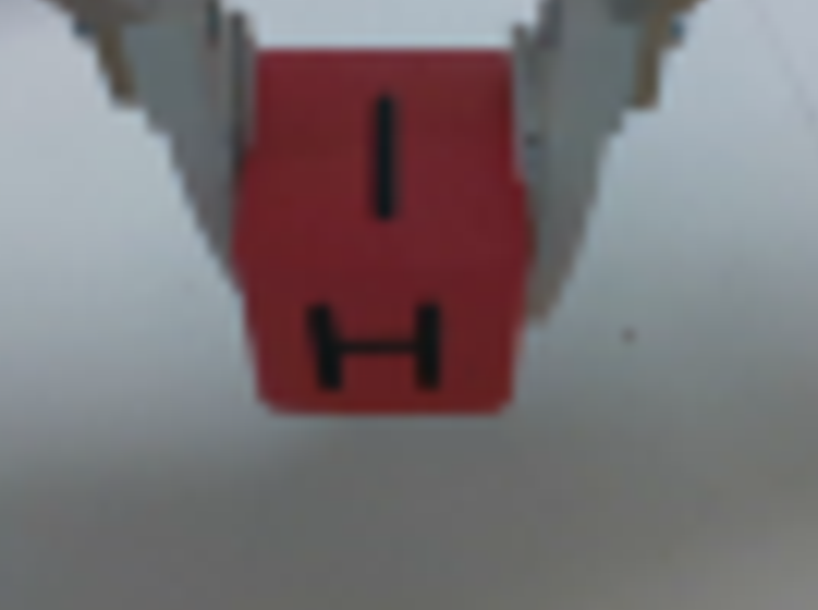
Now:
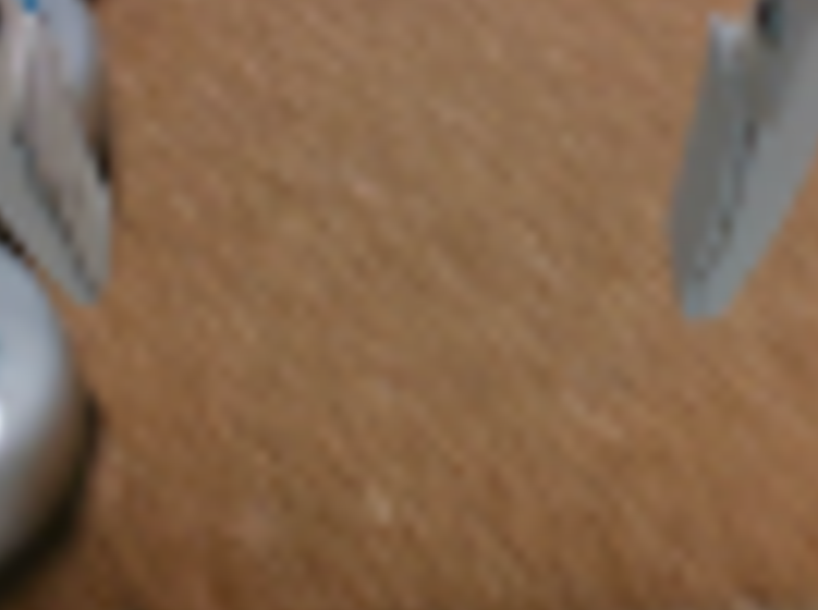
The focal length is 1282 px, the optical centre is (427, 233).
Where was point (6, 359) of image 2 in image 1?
out of view
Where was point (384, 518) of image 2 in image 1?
out of view
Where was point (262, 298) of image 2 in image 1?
out of view
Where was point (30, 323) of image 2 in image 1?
out of view
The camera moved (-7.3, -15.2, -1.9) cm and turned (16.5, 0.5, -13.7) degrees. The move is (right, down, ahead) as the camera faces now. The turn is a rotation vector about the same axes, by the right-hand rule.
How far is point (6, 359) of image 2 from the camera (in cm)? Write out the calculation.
Same point in image 1: out of view, so can't triangulate
Depth ≈ 21.3 cm
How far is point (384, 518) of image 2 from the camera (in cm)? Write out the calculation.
Same point in image 1: out of view, so can't triangulate
Depth ≈ 23.7 cm
